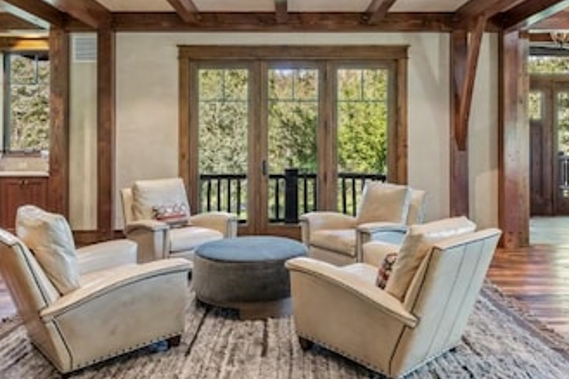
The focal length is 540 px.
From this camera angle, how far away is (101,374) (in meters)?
3.16

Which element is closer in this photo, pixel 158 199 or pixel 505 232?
pixel 158 199

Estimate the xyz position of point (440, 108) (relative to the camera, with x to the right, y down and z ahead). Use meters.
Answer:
(1.98, -1.05, 6.85)

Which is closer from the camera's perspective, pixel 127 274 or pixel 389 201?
pixel 127 274

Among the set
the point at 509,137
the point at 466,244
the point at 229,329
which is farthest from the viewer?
the point at 509,137

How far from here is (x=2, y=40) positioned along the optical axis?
7.39m

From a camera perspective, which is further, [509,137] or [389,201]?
[509,137]

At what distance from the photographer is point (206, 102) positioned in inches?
272

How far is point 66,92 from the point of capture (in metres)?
6.66

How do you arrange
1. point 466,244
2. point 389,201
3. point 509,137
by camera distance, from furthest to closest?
point 509,137, point 389,201, point 466,244

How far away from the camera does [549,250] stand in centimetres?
653

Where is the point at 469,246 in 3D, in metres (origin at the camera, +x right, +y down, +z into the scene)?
(0.97, 0.29, 2.89)

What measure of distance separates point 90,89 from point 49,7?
1.07 m

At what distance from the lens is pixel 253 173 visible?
6915 mm

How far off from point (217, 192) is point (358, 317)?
4209 mm

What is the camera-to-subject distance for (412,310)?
113 inches

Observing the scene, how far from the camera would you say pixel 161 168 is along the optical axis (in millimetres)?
6933

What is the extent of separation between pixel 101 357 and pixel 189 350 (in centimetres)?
54

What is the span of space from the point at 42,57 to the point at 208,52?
8.65ft

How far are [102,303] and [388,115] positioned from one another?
4786 millimetres

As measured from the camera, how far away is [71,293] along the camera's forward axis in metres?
3.04

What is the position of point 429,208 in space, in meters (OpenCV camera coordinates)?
(1.84, 0.22, 6.94)

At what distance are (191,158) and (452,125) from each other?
3.32 meters
